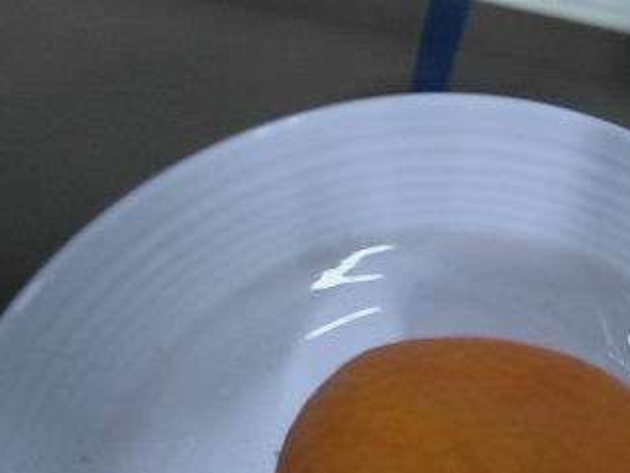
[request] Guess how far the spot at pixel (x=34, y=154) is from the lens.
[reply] Around 9 inches
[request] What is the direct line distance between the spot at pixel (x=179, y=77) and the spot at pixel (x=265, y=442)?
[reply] Around 4 inches
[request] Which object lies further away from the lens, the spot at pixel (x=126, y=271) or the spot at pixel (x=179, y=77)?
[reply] The spot at pixel (x=179, y=77)
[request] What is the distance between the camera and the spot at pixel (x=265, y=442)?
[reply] Around 9 inches
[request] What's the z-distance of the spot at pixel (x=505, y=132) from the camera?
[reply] Around 8 inches
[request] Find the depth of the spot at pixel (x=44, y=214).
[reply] Around 9 inches
